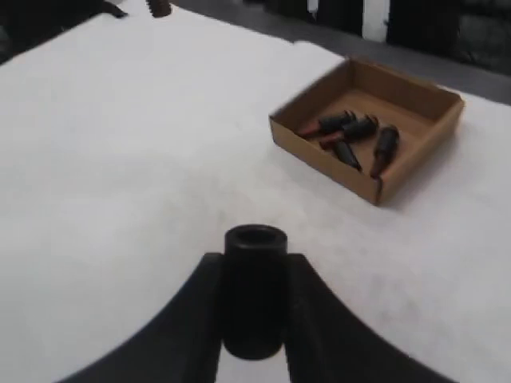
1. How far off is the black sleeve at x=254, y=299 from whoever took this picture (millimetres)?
105 mm
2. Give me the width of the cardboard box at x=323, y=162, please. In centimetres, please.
15.9 cm
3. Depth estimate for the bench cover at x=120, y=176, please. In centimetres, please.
46.4 cm
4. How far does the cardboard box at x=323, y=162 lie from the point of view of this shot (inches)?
16.4 in
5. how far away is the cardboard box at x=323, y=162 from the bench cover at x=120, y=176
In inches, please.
9.3 in
